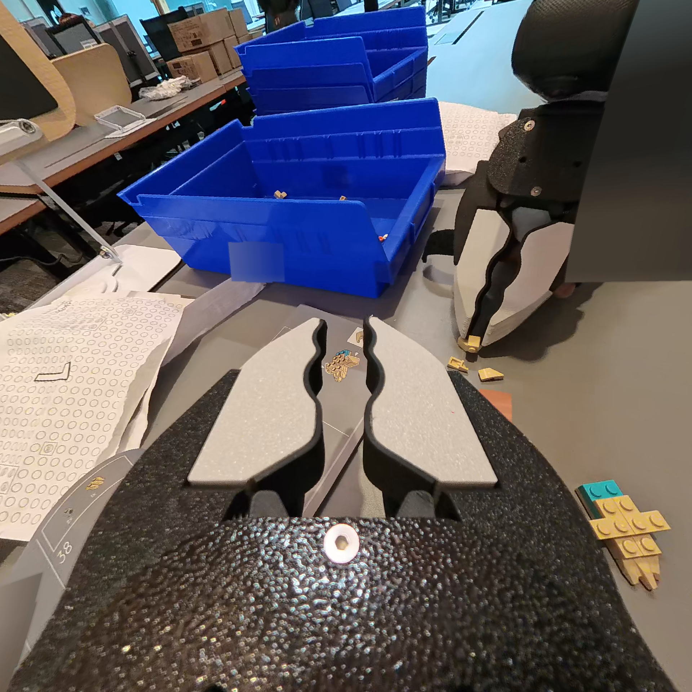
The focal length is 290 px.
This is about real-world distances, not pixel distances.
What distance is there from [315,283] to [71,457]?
24.2 cm

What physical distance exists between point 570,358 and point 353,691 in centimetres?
24.2

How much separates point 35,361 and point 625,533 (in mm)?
430

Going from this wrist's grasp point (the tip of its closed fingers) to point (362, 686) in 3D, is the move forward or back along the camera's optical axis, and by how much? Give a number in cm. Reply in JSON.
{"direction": "back", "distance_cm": 10.7}

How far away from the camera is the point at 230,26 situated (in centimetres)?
196.4

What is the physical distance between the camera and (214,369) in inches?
10.51

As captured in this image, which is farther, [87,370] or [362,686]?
[87,370]

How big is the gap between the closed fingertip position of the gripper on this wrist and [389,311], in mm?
137

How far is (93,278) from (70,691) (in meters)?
0.497

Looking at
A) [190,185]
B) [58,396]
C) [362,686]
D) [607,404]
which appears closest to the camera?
[362,686]

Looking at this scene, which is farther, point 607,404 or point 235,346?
point 235,346

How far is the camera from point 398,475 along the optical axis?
0.220 ft

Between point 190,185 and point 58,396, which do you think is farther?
point 190,185

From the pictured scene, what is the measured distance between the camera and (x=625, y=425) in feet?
0.586

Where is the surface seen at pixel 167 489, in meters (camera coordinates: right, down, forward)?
(-0.037, 0.030, 0.060)

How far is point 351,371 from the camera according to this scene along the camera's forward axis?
236 mm

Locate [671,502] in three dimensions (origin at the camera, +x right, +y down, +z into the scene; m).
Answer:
(0.171, 0.082, 0.152)

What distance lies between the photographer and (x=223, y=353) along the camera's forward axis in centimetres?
27.8

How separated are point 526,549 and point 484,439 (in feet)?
0.079

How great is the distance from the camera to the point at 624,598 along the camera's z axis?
0.135 meters

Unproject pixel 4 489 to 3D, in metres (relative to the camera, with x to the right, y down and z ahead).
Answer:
(-0.242, 0.102, 0.205)

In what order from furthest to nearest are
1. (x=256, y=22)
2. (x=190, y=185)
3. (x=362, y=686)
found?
1. (x=256, y=22)
2. (x=190, y=185)
3. (x=362, y=686)

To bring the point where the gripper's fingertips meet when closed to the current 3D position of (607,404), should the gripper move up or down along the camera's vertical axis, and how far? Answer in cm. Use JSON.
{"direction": "down", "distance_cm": 4.9}

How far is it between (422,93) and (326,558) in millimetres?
776

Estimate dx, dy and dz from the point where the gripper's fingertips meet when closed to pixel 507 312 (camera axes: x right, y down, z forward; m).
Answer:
(0.111, -0.012, 0.056)

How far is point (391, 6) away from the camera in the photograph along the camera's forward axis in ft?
11.491

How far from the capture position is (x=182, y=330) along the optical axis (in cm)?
27.7
